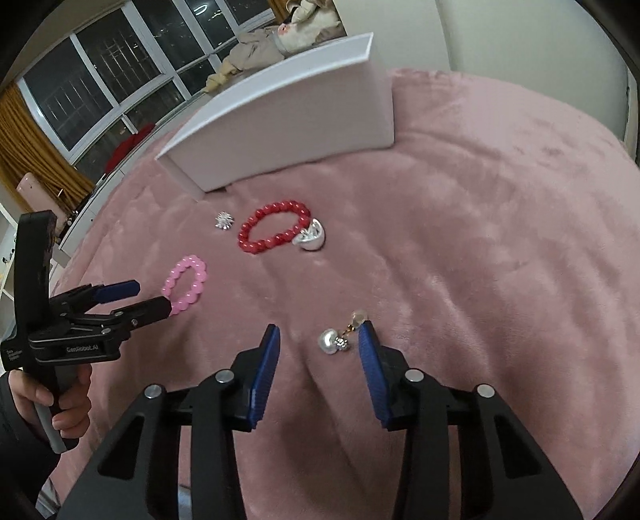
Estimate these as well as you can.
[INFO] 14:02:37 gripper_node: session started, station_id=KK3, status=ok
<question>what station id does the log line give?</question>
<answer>KK3</answer>
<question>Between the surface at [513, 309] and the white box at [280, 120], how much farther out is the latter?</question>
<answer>10.4 cm</answer>
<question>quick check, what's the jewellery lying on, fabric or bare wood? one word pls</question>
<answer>Fabric</answer>
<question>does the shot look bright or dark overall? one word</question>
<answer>Bright</answer>
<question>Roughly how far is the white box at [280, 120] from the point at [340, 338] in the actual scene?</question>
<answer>19.9 cm</answer>
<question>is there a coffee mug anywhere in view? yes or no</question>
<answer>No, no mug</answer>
